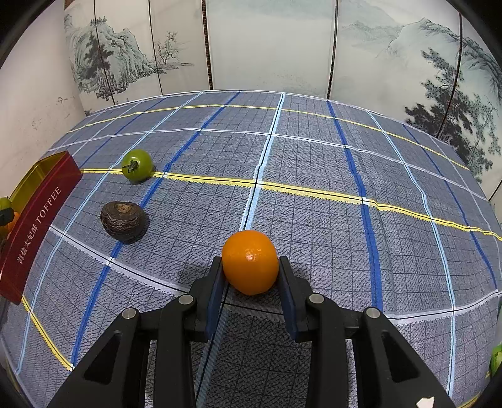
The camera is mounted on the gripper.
> What does the orange fruit seen at x=250, y=261 measure across? Report lengths in cm.
roughly 3.1 cm
> What is the distance between the dark brown fruit seen at x=124, y=220 and the orange fruit seen at x=250, y=261, measured point to point? Report lengths in cm.
~10.3 cm
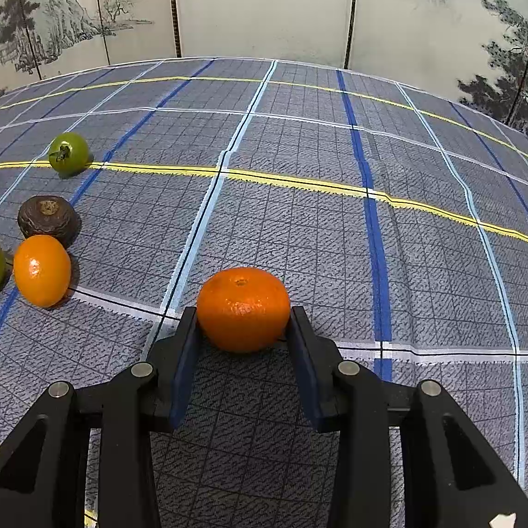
> What is the distance between the dark brown fruit seen at x=42, y=215 and the green fruit seen at x=68, y=150, measured point to point? Report lengths in cm.
~7.7 cm
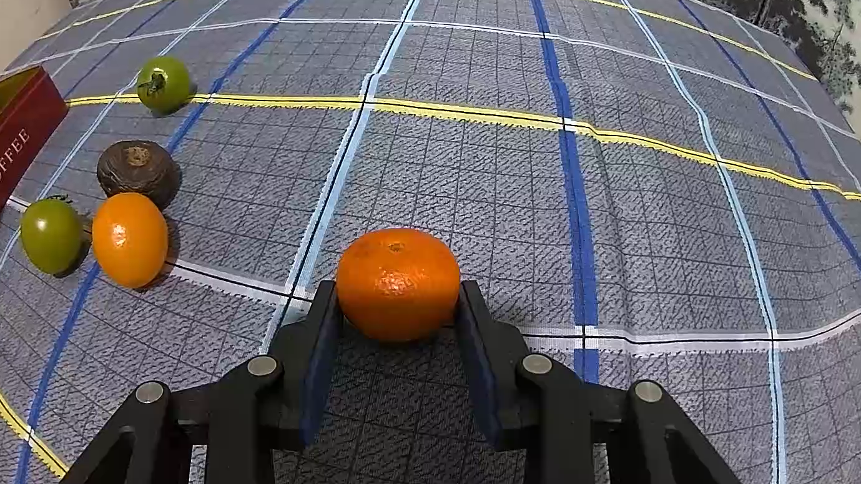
> What is the distance between the dark brown fruit seen at x=137, y=165 and the green fruit seen at x=165, y=80, measured point to point? Report lengths in cm.
~7.5 cm
